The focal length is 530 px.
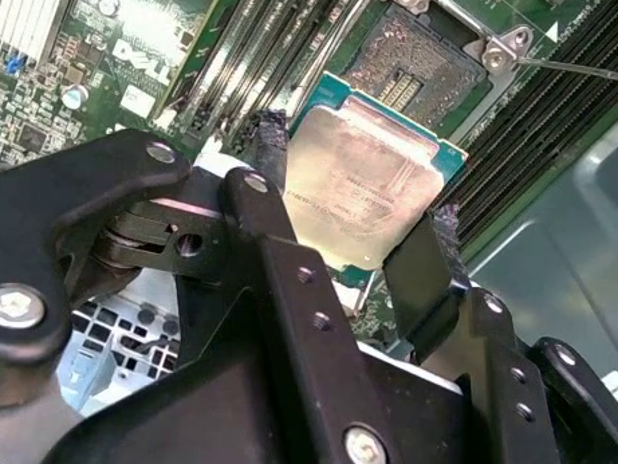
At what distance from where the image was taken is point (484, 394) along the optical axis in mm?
87

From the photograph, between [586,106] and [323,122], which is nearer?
[323,122]

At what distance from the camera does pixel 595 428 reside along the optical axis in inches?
3.84

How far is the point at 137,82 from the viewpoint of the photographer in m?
0.23

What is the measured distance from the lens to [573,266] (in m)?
0.22

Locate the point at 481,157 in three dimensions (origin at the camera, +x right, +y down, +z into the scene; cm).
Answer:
(8.1, -3.5, 24.9)

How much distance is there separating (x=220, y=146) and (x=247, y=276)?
0.15m

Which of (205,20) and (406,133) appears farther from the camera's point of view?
(205,20)

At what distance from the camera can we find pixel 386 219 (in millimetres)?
149

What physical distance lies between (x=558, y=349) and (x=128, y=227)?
9.2 centimetres

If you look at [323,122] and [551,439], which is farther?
[323,122]

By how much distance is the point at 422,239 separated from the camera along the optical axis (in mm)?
146

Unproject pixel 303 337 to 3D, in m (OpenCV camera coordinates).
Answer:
(-0.001, 0.014, 0.073)

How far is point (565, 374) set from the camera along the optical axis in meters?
0.11

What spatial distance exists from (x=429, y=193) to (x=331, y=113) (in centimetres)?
3.5

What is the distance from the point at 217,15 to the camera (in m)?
0.20

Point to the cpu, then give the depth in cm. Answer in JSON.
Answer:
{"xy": [378, 166], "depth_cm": 13.9}

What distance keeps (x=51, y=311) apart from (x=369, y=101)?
0.322 feet
